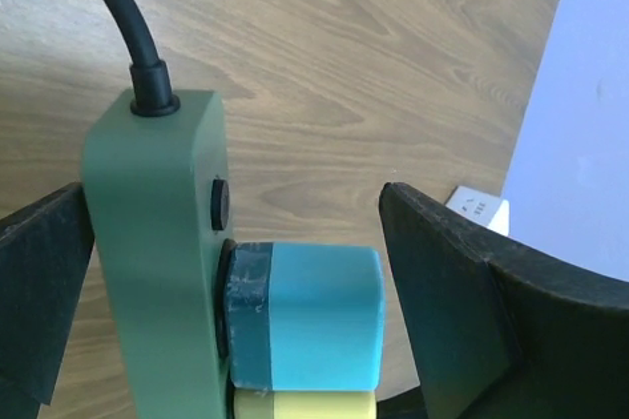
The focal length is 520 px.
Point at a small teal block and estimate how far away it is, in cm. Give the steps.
Location: (303, 302)
Endpoints: (226, 317), (383, 317)
Size in the image = 383 - 226 = 157 px
Actual size: about 4.3 cm
Depth = focal length * actual size / size in the image = 520 * 4.3 / 157 = 14.2 cm
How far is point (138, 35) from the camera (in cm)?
12.3
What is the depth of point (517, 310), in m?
0.075
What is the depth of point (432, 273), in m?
0.111
